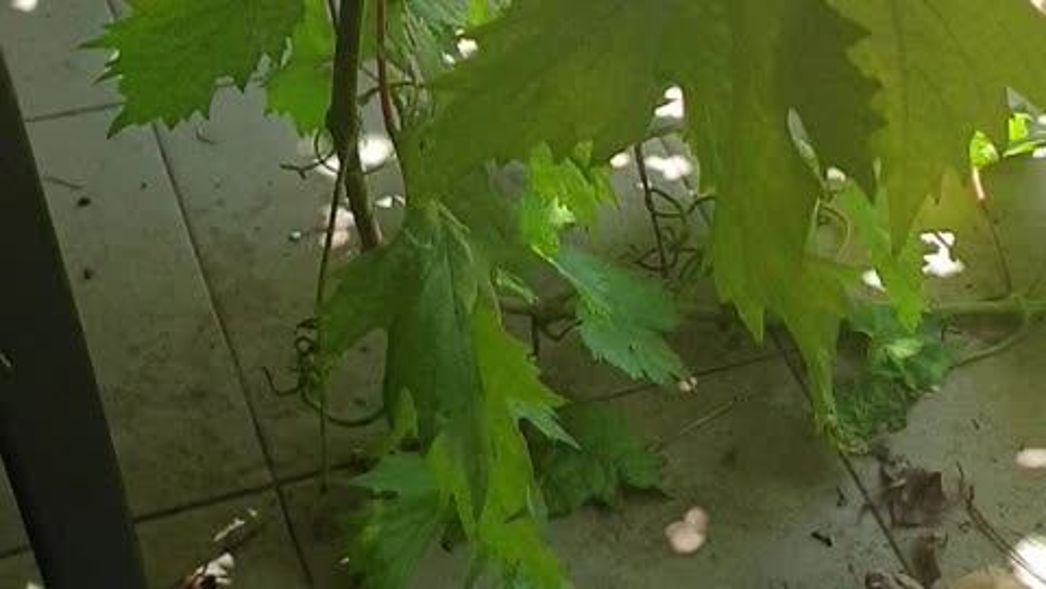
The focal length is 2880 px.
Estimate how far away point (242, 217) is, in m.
1.54
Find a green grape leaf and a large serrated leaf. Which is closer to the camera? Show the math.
Green grape leaf: pixel (441, 345), depth ≈ 115.8 cm
Large serrated leaf: pixel (624, 317), depth ≈ 141.8 cm
Comparison: 115.8 < 141.8
Closer to the camera: green grape leaf
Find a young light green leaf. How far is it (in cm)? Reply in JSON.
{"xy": [888, 254], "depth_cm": 130.7}
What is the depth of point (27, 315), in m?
1.12
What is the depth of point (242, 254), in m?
1.52
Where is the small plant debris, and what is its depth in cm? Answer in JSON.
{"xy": [916, 494], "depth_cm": 142.6}
